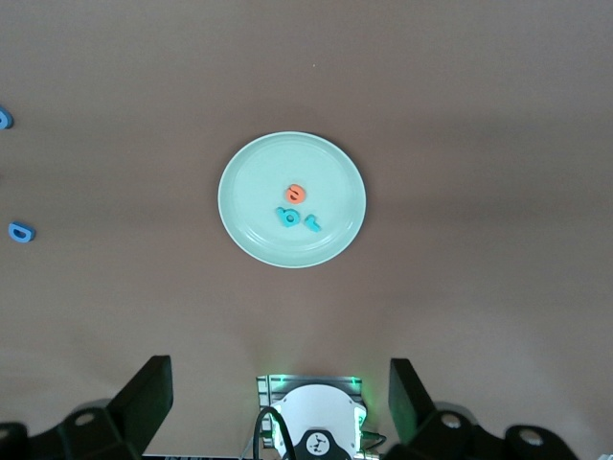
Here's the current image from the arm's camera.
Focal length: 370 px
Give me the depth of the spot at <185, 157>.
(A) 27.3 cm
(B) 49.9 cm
B
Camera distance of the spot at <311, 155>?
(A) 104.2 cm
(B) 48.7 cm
B
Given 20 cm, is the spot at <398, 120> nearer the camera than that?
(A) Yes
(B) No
B
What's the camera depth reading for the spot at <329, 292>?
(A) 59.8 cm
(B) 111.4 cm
A
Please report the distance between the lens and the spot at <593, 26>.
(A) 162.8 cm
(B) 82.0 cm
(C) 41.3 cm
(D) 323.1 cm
C
